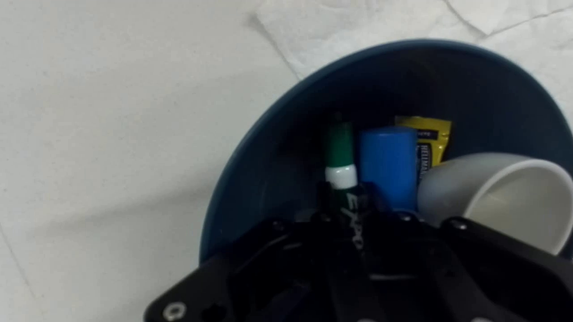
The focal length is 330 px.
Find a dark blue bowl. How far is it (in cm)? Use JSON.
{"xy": [279, 175], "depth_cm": 17.2}
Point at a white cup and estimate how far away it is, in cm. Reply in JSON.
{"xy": [502, 189], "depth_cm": 15.2}
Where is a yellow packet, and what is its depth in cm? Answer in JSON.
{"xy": [432, 128], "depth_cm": 16.6}
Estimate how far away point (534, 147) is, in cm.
16.3
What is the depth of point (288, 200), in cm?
17.9
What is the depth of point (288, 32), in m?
0.166
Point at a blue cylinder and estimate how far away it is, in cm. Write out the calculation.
Position in the image: (386, 144)
Edge pixels: (359, 168), (416, 168)
Size in pixels = 416 - 359 = 57 px
True size: about 2.6 cm
Depth = focal length * true size / size in pixels = 330 * 2.6 / 57 = 15.1 cm
